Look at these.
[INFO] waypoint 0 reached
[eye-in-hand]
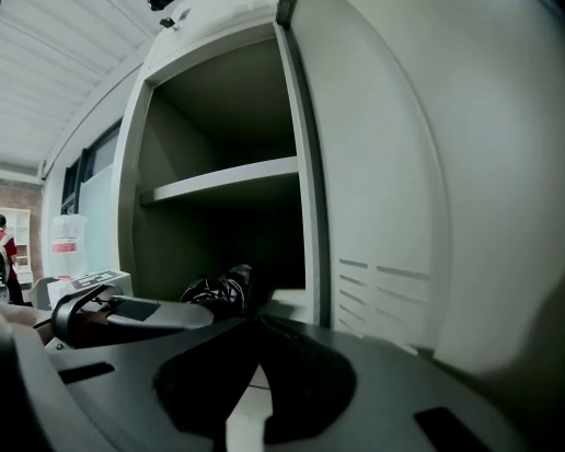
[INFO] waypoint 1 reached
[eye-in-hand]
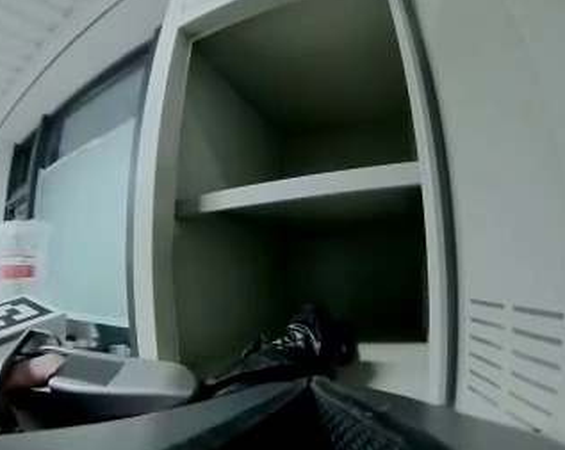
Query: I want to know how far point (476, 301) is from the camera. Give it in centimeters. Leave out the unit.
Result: 12.6
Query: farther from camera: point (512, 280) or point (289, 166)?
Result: point (289, 166)
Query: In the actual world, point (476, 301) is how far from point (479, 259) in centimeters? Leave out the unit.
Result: 2.5
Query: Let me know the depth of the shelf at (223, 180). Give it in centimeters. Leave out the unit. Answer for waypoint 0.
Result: 19.7
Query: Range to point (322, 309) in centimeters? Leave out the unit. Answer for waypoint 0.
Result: 12.2
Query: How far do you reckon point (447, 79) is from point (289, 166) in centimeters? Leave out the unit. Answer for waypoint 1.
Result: 47.8
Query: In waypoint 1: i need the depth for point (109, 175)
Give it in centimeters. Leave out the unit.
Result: 157.4
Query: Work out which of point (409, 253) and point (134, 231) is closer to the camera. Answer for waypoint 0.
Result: point (409, 253)
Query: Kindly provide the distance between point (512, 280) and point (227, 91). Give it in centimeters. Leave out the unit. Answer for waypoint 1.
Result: 43.9
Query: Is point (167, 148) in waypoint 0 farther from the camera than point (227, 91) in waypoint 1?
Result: No.
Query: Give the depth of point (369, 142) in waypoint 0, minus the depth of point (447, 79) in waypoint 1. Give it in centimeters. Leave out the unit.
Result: -7.1
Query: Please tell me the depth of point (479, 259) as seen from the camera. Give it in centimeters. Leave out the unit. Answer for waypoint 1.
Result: 12.5
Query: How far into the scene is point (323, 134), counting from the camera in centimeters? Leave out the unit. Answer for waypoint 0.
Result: 12.4
